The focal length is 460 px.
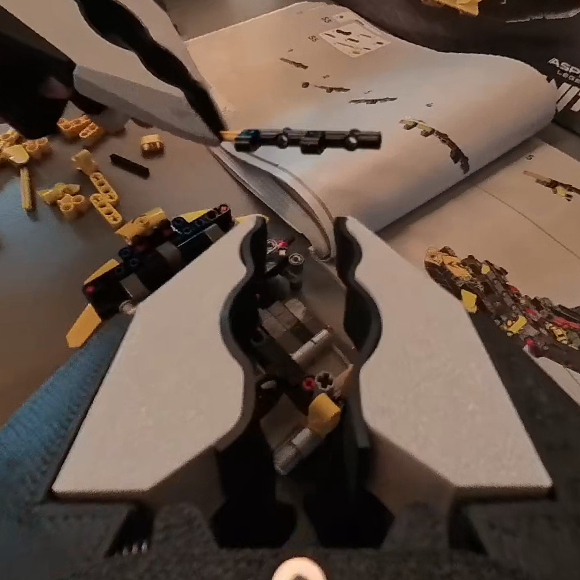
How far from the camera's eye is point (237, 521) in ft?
0.63

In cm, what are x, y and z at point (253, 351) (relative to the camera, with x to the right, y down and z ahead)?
(-1.5, 2.5, 20.4)

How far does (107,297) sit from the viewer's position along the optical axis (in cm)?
23.3

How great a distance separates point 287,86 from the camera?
1.175 ft

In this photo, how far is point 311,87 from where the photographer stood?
13.99 inches

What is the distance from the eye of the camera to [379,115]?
287 millimetres

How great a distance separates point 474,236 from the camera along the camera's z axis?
0.870 ft

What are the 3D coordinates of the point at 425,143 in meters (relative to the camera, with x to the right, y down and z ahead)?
(0.079, -0.086, 0.261)

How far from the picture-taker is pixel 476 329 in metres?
0.09

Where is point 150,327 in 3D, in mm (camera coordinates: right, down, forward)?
(-27, 7, 92)

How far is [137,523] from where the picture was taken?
64mm

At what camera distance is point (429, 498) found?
6.5 centimetres
